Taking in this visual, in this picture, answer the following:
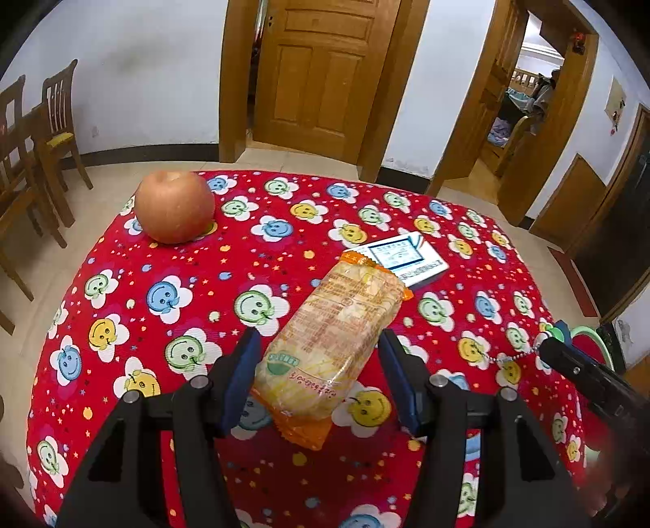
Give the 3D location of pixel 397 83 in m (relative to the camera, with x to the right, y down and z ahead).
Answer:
(0.389, -0.959, 0.984)

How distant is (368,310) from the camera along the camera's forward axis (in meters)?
0.12

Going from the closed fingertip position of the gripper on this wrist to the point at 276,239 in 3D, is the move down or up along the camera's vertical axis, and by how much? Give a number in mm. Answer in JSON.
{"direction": "up", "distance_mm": 61}

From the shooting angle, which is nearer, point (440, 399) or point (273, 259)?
point (440, 399)

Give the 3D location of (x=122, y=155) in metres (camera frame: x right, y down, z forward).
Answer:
(-1.452, -0.824, 1.235)

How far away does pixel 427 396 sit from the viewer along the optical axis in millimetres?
69

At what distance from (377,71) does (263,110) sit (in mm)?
794

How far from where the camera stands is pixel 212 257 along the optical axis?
0.641ft

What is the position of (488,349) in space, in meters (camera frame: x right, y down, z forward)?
(0.148, 0.072, 0.179)

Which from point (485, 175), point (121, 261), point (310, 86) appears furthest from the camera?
point (485, 175)

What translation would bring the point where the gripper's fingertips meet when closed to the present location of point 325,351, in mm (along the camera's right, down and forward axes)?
(2, 1, -28)

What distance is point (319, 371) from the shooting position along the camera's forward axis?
9.7 cm

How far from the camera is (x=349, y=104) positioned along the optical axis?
128.6cm

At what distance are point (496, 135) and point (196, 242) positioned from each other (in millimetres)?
3799

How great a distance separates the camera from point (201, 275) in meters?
0.18

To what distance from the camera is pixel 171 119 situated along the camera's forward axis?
1114 mm

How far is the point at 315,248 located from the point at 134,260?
167 millimetres

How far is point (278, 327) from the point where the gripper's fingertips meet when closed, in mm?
47

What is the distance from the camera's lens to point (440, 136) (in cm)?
118.8

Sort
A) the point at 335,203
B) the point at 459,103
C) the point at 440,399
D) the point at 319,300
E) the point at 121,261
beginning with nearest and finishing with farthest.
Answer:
the point at 440,399 < the point at 319,300 < the point at 121,261 < the point at 335,203 < the point at 459,103

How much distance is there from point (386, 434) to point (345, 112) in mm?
1614

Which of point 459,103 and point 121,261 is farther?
point 459,103

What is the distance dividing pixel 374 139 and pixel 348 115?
0.860ft

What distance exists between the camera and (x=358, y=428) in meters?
0.13

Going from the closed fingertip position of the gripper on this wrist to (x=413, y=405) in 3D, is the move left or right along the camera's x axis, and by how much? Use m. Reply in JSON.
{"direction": "right", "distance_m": 0.030}

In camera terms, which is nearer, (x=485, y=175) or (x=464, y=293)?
(x=464, y=293)

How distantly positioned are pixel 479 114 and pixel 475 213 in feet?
5.79
